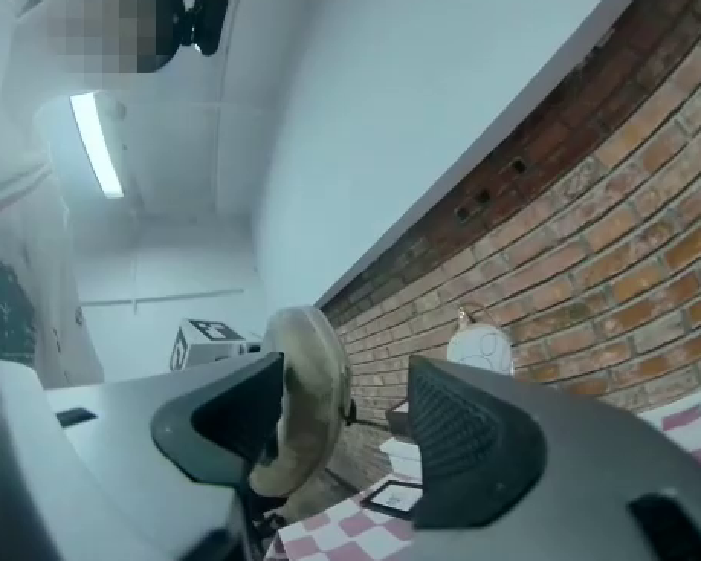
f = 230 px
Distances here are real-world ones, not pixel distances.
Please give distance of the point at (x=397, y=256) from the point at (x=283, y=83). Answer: About 1672 mm
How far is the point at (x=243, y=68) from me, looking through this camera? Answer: About 1198 mm
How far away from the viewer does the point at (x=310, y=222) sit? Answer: About 1169 mm
